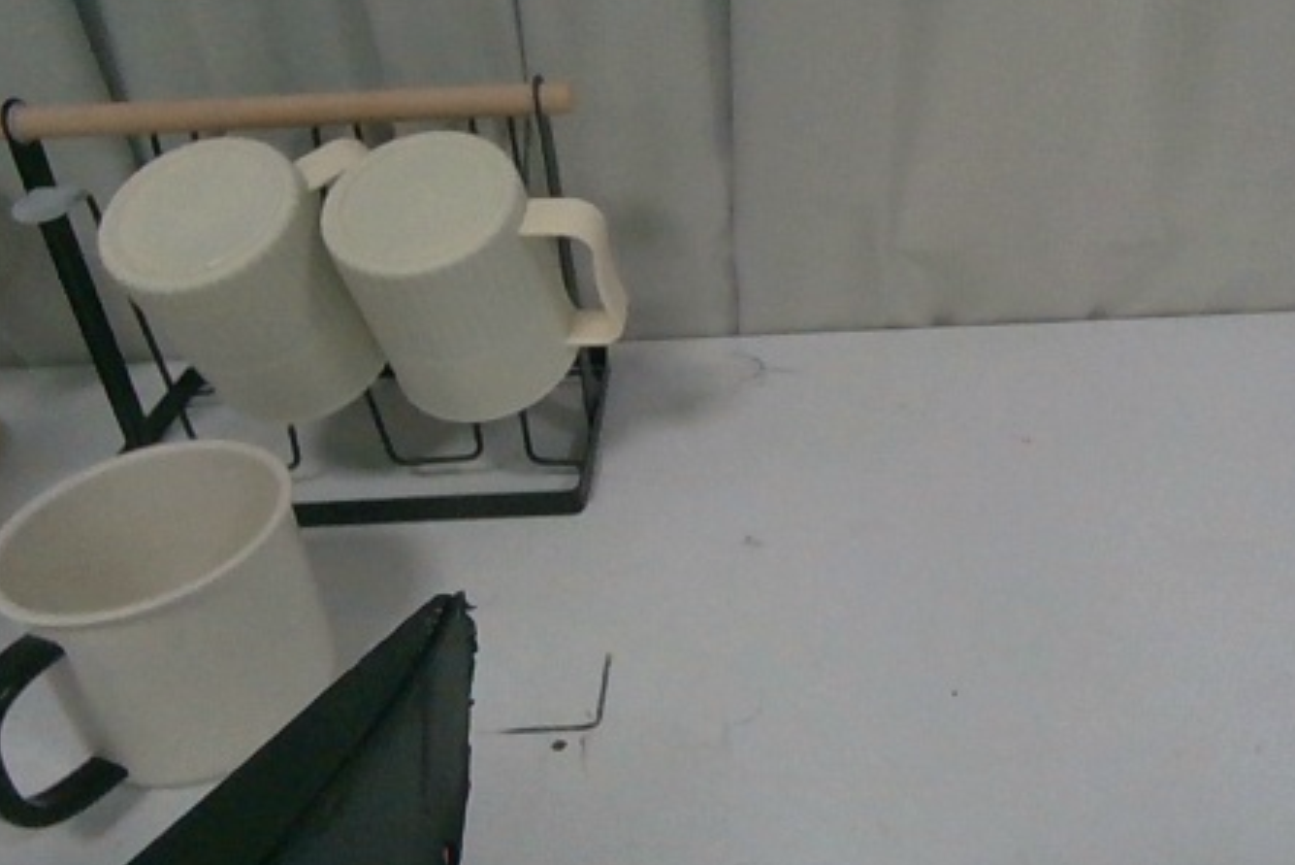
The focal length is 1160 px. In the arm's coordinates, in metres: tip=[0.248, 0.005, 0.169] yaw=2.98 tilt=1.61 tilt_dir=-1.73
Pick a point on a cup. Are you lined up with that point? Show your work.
Cup: pixel (152, 633)
Where the gripper would land if lowered straight down: below the picture
Error right in the picture ≈ -0.214 m
Error up in the picture ≈ 0.191 m
Picture right, in the arm's axes = (cos(yaw), sin(yaw)) = (cos(2.98), sin(2.98)) = (-0.987, 0.161)
Picture up, in the arm's axes = (-sin(yaw), cos(yaw)) = (-0.161, -0.987)
Move = error right × picture right + error up × picture up = -0.214 × (-0.987, 0.161) + 0.191 × (-0.161, -0.987) = (0.180, -0.223) m
Target = tip + move = (0.248, 0.005) + (0.180, -0.223) = (0.428, -0.218) m
Distance to move = √(0.180² + (-0.223)²) = 0.287 m
Lined up (within 0.02 m)? 0.287 ≥ 0.02, so no
